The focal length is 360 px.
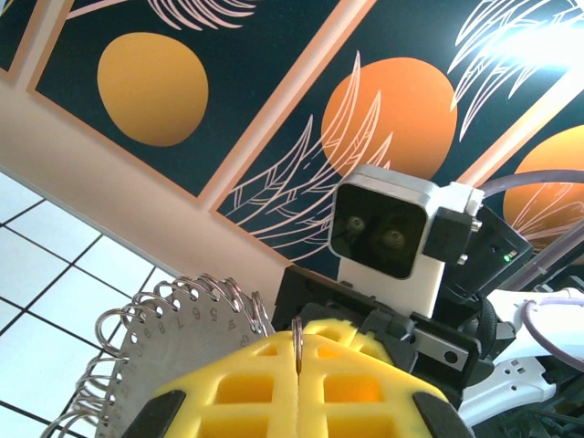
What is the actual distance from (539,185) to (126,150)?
746 millimetres

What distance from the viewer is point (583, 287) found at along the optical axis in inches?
15.97

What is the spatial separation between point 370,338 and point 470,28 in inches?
22.40

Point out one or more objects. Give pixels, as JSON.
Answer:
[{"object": "numbered grey plate", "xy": [174, 350]}]

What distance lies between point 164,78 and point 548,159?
67.4 cm

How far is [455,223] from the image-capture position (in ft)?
0.478

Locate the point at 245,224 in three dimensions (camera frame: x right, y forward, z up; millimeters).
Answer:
(-84, 686, -7)

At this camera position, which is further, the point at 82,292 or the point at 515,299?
the point at 82,292

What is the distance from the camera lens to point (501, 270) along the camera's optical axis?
0.221 metres

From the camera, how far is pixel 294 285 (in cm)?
19.3

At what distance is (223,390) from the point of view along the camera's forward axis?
0.070m

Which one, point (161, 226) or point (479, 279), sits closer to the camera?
point (479, 279)

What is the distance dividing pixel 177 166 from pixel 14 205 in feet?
0.806

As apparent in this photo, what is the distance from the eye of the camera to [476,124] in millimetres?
608

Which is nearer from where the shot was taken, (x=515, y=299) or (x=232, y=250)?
(x=515, y=299)

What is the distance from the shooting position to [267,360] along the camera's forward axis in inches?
2.96

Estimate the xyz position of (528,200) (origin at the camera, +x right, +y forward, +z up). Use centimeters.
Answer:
(44.6, 66.9, 3.9)

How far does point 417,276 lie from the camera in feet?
0.552
